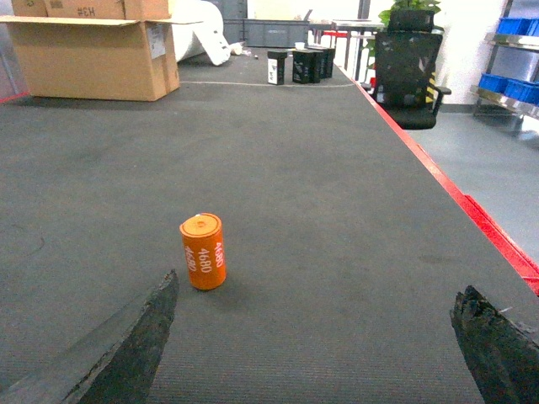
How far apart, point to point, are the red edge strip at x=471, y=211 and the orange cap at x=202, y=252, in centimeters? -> roughly 47.0cm
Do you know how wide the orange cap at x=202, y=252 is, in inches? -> roughly 1.7in
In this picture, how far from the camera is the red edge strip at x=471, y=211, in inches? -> roughly 22.9in
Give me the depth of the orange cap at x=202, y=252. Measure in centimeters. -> roughly 36.8cm
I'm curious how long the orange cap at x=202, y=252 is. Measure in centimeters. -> roughly 8.9cm
